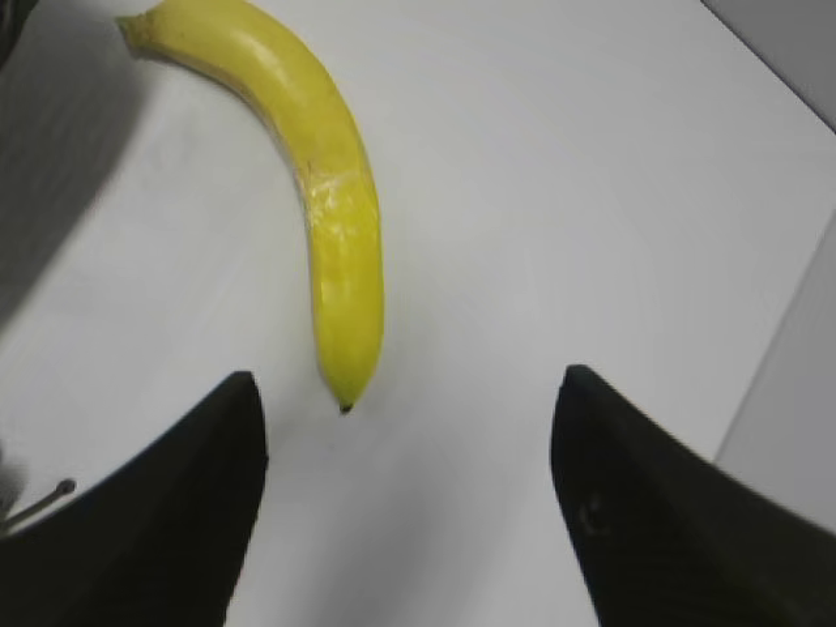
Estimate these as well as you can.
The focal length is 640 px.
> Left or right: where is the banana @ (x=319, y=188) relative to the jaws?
Left, judging by the image.
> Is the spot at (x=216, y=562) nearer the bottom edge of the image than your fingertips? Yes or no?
Yes.
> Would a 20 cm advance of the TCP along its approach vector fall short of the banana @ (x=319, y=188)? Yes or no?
No.
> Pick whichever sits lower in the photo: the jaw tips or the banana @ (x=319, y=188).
In the photo, the jaw tips appear lower than the banana @ (x=319, y=188).
